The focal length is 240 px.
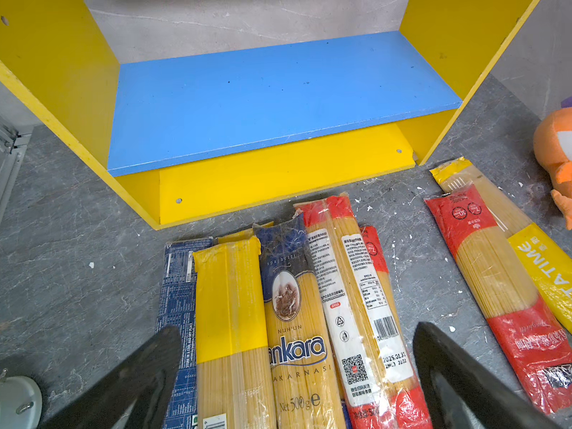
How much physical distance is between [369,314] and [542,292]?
28.2cm

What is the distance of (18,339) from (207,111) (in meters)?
0.372

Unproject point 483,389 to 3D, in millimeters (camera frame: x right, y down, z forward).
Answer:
(51, 42, 61)

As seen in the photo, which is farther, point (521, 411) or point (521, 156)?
point (521, 156)

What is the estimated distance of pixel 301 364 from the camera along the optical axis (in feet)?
0.887

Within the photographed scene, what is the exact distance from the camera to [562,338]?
11.43 inches

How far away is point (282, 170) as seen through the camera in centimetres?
44.8

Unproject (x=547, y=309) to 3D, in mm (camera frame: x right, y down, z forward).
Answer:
(353, 119, 310)

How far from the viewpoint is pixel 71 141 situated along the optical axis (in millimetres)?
243

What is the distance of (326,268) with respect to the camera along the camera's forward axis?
32.3 cm

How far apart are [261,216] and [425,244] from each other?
11.01 inches

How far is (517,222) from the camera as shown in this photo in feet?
1.230

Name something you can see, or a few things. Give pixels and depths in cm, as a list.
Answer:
- dark blue box (178, 297): 32.2 cm
- yellow-ended bag (230, 304): 29.7 cm
- navy-topped bag (297, 334): 28.4 cm

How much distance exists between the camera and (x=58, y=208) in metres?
0.428

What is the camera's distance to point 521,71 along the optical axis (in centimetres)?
58.5

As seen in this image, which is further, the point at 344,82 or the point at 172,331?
the point at 344,82

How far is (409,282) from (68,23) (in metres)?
0.526

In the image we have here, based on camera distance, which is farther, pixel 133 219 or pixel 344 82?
pixel 133 219
